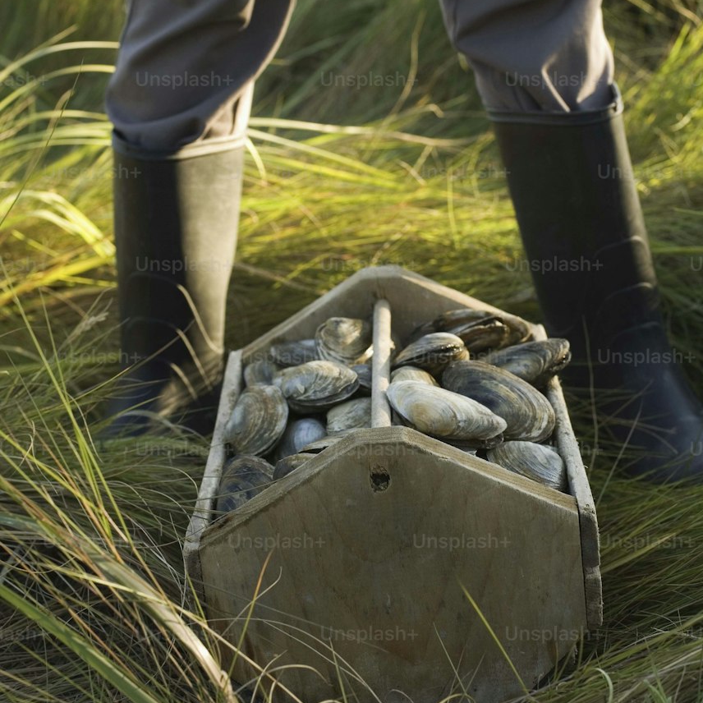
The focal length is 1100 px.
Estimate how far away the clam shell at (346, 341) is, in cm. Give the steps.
Endpoints: (314, 341), (371, 341)
Physical span ≈ 6.7 cm
Span in the image = 371 - 314 = 57 px
Distance from the camera = focal length * physical span / span in the image = 1100 * 6.7 / 57 = 129.3 cm
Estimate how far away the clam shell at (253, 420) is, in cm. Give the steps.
Endpoints: (256, 384), (256, 456)
Physical span ≈ 7.7 cm
Span in the image = 456 - 384 = 72 px
Distance from the camera = focal length * physical span / span in the image = 1100 * 7.7 / 72 = 117.6 cm
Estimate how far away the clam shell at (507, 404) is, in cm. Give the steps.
Endpoints: (456, 362), (550, 439)
Physical span ≈ 12.8 cm
Span in the image = sqrt((550 - 456)^2 + (439 - 362)^2) = 122 px
Distance from the camera = focal length * physical span / span in the image = 1100 * 12.8 / 122 = 115.4 cm
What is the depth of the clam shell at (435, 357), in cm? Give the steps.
Endpoints: (392, 371), (457, 336)
Physical span ≈ 8.2 cm
Span in the image = sqrt((457 - 392)^2 + (371 - 336)^2) = 74 px
Distance from the camera = focal length * physical span / span in the image = 1100 * 8.2 / 74 = 121.9 cm
